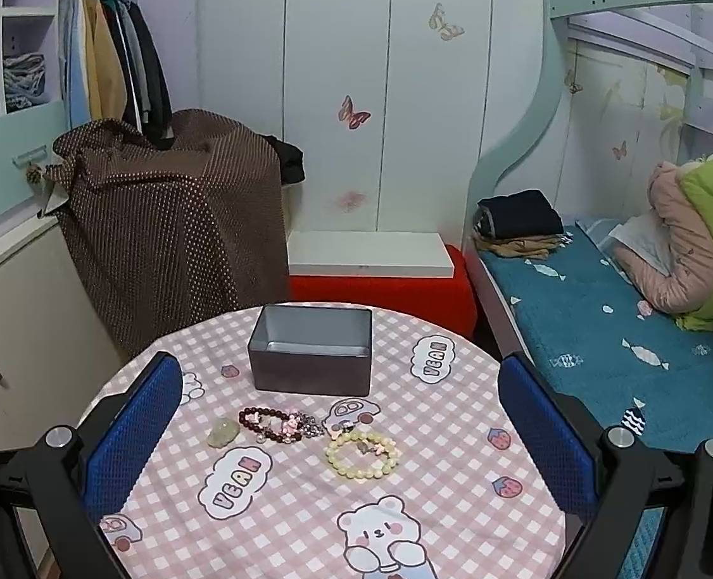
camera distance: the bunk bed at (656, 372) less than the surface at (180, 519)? no
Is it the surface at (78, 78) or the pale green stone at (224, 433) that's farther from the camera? the surface at (78, 78)
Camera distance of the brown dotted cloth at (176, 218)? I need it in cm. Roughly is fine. roughly 81 centimetres
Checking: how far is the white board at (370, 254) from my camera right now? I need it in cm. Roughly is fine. roughly 146 centimetres
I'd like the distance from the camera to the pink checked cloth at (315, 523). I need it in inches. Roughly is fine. roughly 13 inches
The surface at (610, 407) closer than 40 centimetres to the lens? no
